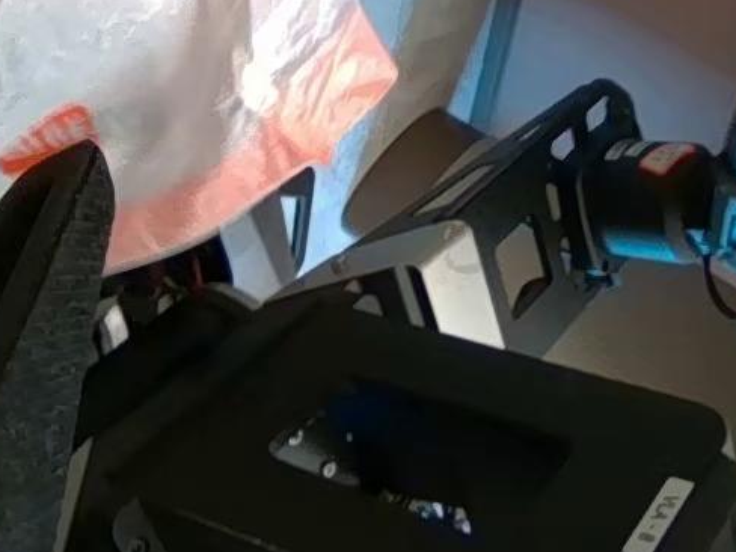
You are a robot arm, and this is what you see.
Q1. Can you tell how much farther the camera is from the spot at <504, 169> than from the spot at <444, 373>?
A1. 17.5 cm

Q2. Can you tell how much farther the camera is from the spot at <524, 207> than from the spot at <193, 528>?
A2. 22.1 cm

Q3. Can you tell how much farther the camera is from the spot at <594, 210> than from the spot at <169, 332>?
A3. 9.0 cm

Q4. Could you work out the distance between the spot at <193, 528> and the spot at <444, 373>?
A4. 13.0 cm

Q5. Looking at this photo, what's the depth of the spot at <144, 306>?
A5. 62.4 cm

